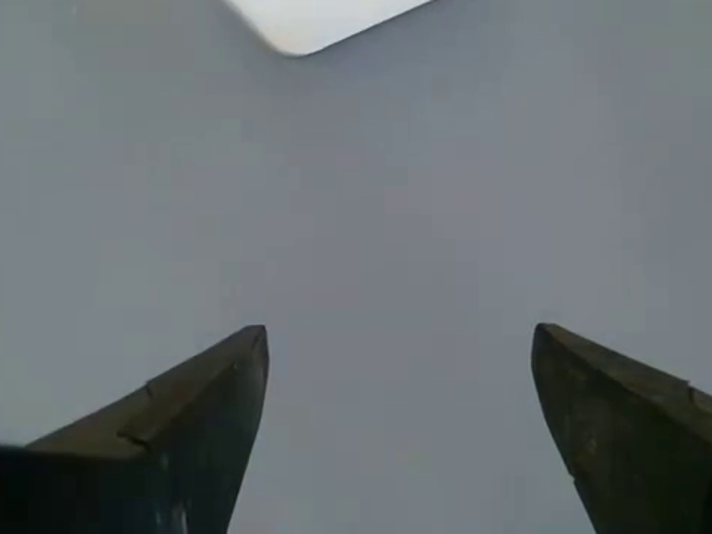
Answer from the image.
**Question:** What depth would a depth sensor at the camera report for pixel (691, 36)?
Options: 231 mm | 336 mm | 488 mm | 159 mm
**Answer:** 231 mm

**Question:** Please tell me the depth of pixel (239, 444) as seen from the camera.
Options: 86 mm | 47 mm
**Answer:** 86 mm

**Question:** What depth does the camera see pixel (344, 224) at?
Options: 256 mm | 148 mm
**Answer:** 256 mm

**Question:** From the camera, how far is pixel (276, 169)?
Options: 1143 mm | 260 mm | 124 mm | 546 mm
**Answer:** 260 mm

**Question:** How far from the camera would you say pixel (512, 233) is?
Options: 129 mm | 244 mm | 462 mm
**Answer:** 244 mm

